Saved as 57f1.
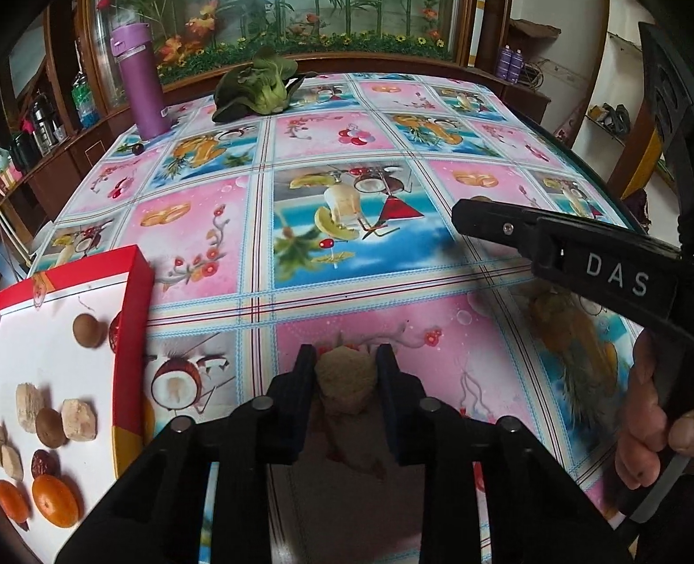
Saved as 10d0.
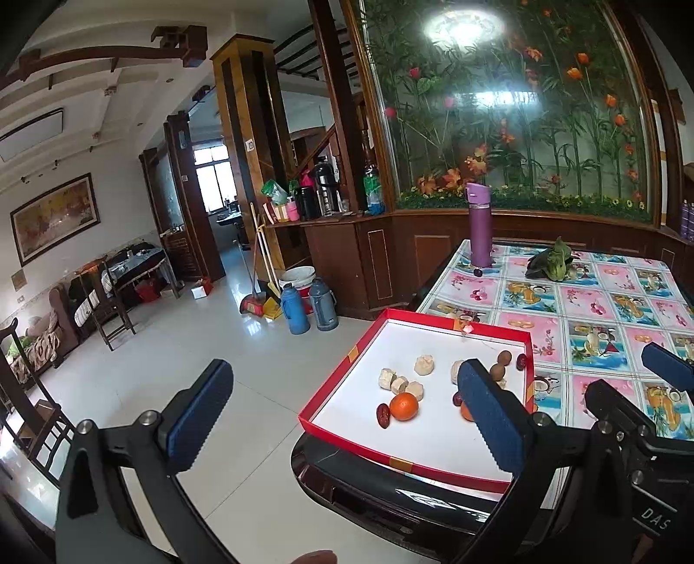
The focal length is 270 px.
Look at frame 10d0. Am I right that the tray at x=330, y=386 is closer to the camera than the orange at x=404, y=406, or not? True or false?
false
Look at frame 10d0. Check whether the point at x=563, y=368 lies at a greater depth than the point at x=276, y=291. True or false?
false
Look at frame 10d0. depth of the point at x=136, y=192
approx. 345.3 cm
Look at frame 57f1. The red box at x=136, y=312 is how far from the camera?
approx. 12.1 cm
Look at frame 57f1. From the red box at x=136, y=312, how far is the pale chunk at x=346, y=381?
approx. 12.4 cm
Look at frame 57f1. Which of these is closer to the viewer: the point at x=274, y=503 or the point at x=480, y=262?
the point at x=274, y=503
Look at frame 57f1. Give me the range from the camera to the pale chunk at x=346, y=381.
approx. 10.2 cm
